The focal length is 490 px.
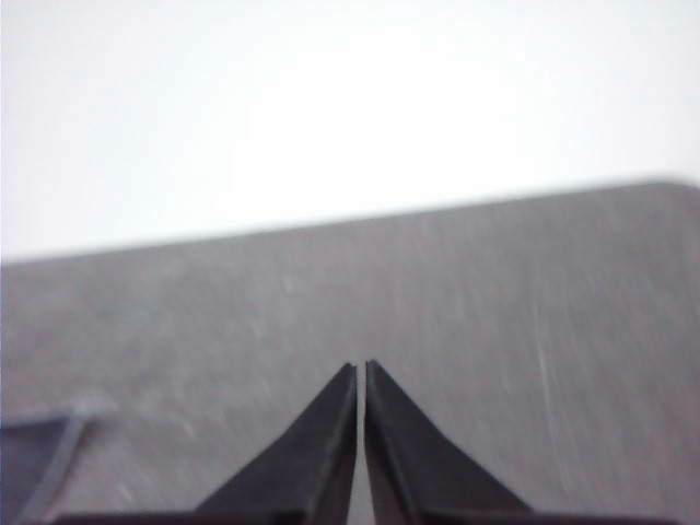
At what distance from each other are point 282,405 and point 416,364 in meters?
0.112

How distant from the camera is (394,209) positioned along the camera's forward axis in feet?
2.363

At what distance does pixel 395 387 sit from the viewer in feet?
0.361

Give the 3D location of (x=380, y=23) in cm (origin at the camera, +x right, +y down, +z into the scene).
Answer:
(2.5, -29.3, 61.4)

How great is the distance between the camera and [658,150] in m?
0.670

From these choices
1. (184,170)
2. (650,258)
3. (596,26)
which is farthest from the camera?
(184,170)

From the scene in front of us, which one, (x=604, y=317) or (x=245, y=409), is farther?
(x=604, y=317)

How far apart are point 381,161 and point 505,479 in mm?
481

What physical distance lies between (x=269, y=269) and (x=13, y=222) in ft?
1.398

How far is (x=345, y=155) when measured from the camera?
0.694m

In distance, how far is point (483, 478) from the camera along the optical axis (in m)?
0.075

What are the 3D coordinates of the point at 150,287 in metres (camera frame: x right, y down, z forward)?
(-0.259, 0.032, 0.614)

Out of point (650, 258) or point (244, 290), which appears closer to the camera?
point (650, 258)

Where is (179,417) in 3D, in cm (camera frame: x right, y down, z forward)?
(-14.3, 12.5, 39.7)

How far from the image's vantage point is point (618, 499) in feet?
0.927

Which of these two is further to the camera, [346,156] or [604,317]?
[346,156]

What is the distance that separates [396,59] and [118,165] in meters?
0.409

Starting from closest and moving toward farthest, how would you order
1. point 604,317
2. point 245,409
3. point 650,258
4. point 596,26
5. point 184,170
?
point 245,409 → point 604,317 → point 650,258 → point 596,26 → point 184,170

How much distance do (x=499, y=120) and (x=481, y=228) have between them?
0.155 metres

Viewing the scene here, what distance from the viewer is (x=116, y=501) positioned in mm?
335

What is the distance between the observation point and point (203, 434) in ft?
1.234

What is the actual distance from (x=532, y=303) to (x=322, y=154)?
368mm

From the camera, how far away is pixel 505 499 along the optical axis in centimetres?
7.0
